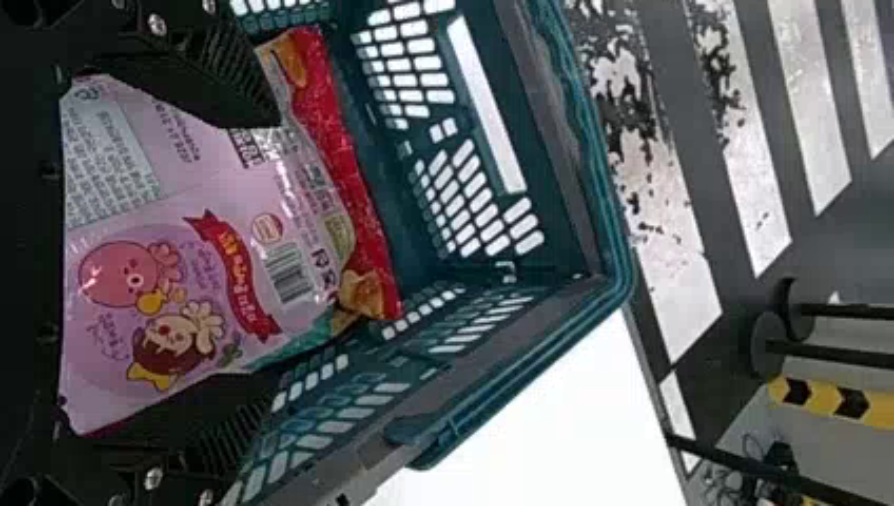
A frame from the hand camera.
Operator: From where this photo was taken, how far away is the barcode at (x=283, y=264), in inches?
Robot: 8.6 in
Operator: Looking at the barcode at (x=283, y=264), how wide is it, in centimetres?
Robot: 1.6 cm
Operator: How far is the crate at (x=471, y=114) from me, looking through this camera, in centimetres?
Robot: 23.3 cm
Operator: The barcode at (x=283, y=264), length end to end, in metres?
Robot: 0.027 m
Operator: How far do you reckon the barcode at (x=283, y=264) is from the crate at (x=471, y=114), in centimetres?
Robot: 11.9 cm
